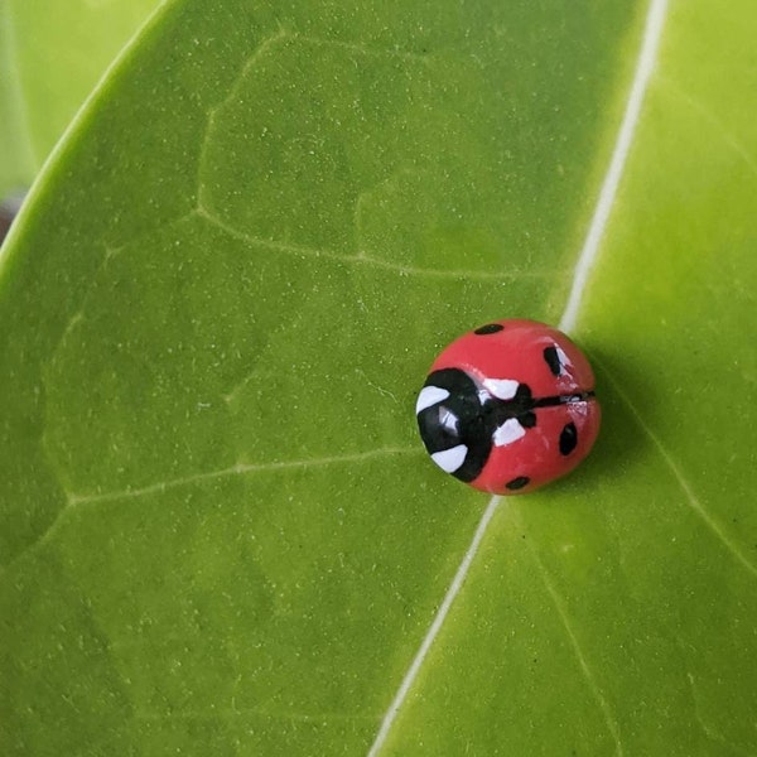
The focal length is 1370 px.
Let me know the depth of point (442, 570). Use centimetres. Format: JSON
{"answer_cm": 10.3}

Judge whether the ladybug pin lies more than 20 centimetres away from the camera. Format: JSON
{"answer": false}

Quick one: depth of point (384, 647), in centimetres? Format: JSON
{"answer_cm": 10.2}

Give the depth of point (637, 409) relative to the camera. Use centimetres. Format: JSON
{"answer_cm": 10.6}

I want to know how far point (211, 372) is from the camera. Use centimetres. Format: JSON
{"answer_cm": 9.8}

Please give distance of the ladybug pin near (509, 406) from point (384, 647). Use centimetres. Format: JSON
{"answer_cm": 2.1}

